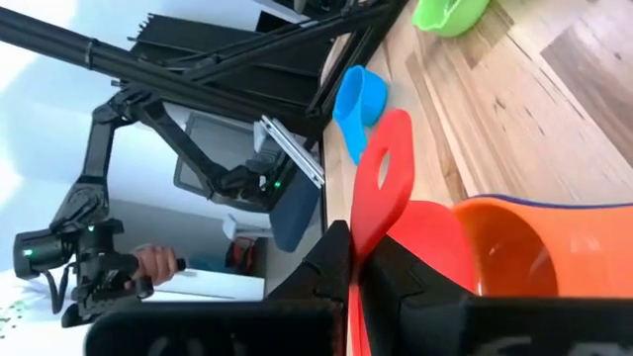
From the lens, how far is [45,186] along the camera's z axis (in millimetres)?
2909

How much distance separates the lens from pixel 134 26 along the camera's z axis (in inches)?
105.44

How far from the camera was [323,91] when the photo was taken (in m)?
0.551

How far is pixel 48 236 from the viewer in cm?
51.5

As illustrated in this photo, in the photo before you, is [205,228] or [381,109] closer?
[381,109]

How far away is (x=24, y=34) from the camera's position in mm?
415

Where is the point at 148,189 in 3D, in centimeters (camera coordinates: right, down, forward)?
(-168.8, 10.1, 312.0)

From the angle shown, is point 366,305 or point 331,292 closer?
point 331,292

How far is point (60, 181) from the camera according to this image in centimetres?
296.4

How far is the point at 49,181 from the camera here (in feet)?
9.603

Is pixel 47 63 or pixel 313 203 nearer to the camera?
pixel 313 203

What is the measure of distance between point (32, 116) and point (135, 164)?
0.798 metres

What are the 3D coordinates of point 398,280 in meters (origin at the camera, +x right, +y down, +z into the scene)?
(0.015, 0.021, 0.065)

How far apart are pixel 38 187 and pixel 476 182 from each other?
376.5 centimetres

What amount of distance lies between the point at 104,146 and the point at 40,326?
0.319 m

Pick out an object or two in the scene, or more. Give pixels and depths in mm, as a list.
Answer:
- orange cup (514, 258): 178 mm

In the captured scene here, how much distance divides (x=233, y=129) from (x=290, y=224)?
0.630m

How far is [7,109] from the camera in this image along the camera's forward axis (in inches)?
96.48
